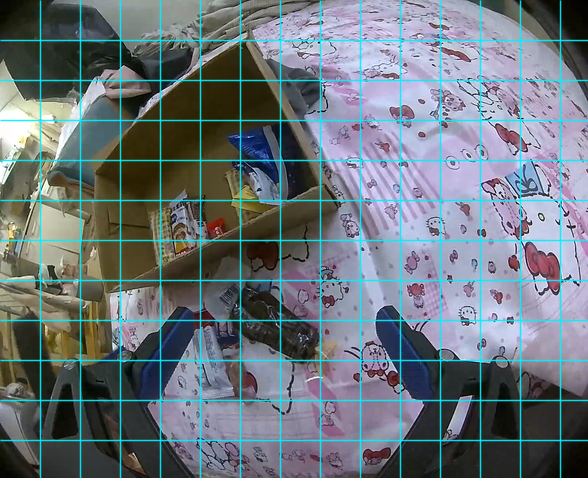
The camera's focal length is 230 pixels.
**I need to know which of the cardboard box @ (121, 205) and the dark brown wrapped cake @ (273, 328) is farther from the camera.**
The cardboard box is further away.

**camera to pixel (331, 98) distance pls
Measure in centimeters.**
Close to 25.4 centimetres.

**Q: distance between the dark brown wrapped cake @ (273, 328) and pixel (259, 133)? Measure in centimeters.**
Best guess: 20.3 centimetres.

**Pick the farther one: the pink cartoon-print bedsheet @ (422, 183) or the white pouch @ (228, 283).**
The farther one is the white pouch.

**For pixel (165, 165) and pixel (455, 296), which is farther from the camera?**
I'd go with pixel (165, 165).

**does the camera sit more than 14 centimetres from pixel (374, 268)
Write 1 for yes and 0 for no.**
1

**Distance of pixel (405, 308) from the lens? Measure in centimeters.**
Pixel (405, 308) sits about 16.3 centimetres away.

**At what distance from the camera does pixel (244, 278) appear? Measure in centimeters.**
It's 22.8 centimetres away.

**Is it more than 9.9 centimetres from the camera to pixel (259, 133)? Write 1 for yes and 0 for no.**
1

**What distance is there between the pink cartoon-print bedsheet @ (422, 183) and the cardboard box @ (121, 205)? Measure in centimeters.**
Approximately 38.7 centimetres.

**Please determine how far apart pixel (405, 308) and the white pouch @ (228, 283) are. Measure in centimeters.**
Best guess: 17.4 centimetres.

